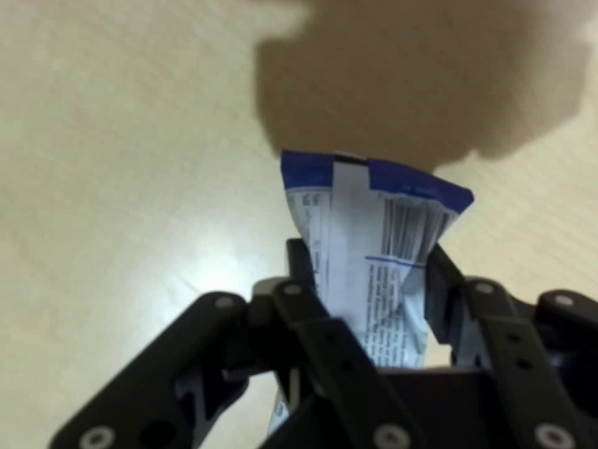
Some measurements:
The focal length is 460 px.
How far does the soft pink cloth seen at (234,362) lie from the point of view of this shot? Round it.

This image doesn't seem to have a soft pink cloth in it.

depth of point (355,171)
A rough figure will do.

That's 158 millimetres.

Point to a blue-and-white packet, then give the depth in millimeters.

(371,256), 159 millimetres

Estimate depth: point (230,305). A rough figure will do.

117 millimetres from the camera.

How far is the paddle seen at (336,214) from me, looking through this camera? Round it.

No paddle in view, so I can't say.

